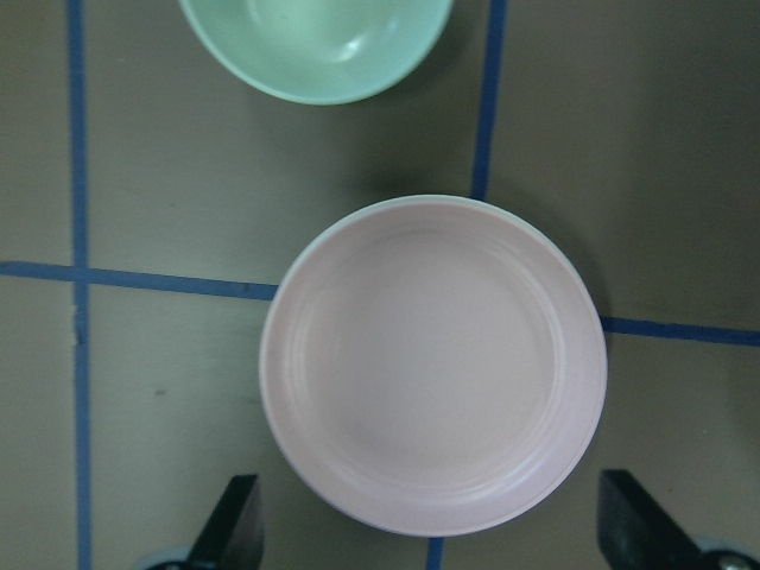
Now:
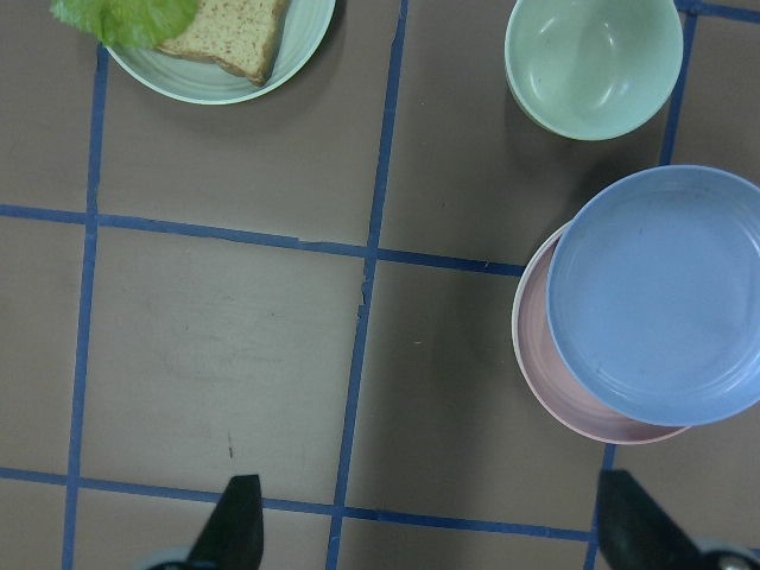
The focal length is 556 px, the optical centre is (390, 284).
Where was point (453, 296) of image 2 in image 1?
[199, 331]
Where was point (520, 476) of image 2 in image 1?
out of view
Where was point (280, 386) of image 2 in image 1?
out of view
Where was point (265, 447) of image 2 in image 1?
out of view
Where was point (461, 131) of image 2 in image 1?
[182, 98]
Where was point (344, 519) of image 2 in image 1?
out of view
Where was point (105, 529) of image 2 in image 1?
out of view
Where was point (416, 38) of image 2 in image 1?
out of view
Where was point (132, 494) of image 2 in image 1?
out of view
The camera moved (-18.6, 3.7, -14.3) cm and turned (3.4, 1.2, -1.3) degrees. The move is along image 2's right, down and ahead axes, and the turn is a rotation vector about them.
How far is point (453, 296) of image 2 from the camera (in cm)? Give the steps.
Same point in image 1: (199, 331)
Lens distortion: small
Corrected for the turn = (199, 331) rotated by (-3.4, -1.2, 1.3) degrees = (183, 360)
Disparity in x = 183 - 453 = -270 px
Pixels from centre = 183 - 390 = -207 px
Depth = (focal length × move right - pixels from centre × move ahead) / disparity = (556 × (-18.6) - (-207) × (-14.3)) / (-270) = (-10341.6 - 2960.1) / (-270) = -13301.7 / (-270) = 49.3 cm
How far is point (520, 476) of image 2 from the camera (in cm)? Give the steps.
Same point in image 1: out of view, so can't triangulate
Estimated depth ≈ 52.2 cm
